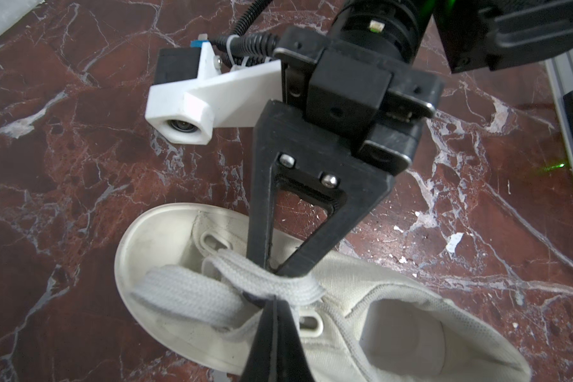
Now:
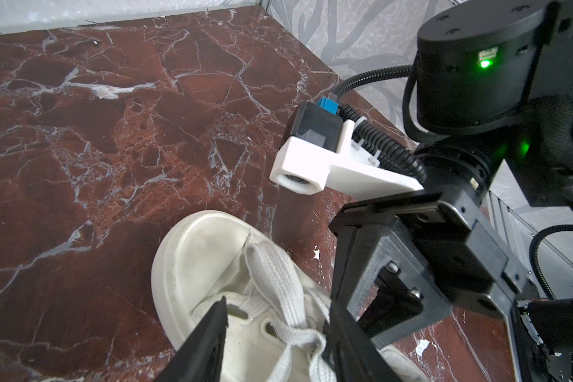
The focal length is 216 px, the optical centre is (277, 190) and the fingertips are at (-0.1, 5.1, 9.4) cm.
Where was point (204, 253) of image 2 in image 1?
[148, 261]
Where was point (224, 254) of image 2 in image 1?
[171, 253]
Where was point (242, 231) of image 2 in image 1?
[186, 218]
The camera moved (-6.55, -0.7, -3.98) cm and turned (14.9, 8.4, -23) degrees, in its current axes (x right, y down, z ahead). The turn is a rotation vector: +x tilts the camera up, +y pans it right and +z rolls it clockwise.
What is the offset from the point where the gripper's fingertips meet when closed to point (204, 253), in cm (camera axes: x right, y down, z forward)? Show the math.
In image 1: (148, 261)
Lens distortion: small
With the camera's turn undone = (148, 261) rotated by (-14.9, -8.4, 23) degrees = (49, 262)
Shift in x = 49 - 204 = -155 px
Pixels from centre = 49 - 277 = -228 px
Depth = (focal length * move right - pixels from centre * move ahead) / shift = (216 * (-6.55) - (-228) * (-3.98)) / (-155) = (-1414.8 - 907.44) / (-155) = -2322.24 / (-155) = 15.0 cm
Right of the camera ≈ -5.1 cm
Down from the camera ≈ 4.1 cm
From the fingertips = (right, down, depth) - fingertips = (-5.1, 4.1, 15.0) - (-0.1, 5.1, 9.4) = (-5.0, -1.0, 5.6) cm
Is that point where the fingertips would close? no
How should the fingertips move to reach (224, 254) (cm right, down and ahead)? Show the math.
In image 1: (171, 253)
Lens distortion: small
With the camera's turn undone = (171, 253) rotated by (-14.9, -8.4, 23) degrees = (83, 263)
Shift in x = 83 - 224 = -141 px
Pixels from centre = 83 - 277 = -194 px
Depth = (focal length * move right - pixels from centre * move ahead) / shift = (216 * (-6.55) - (-194) * (-3.98)) / (-141) = (-1414.8 - 772.12) / (-141) = -2186.92 / (-141) = 15.5 cm
Right of the camera ≈ -3.8 cm
Down from the camera ≈ 4.3 cm
From the fingertips = (right, down, depth) - fingertips = (-3.8, 4.3, 15.5) - (-0.1, 5.1, 9.4) = (-3.7, -0.8, 6.1) cm
Is that point where the fingertips would close? no
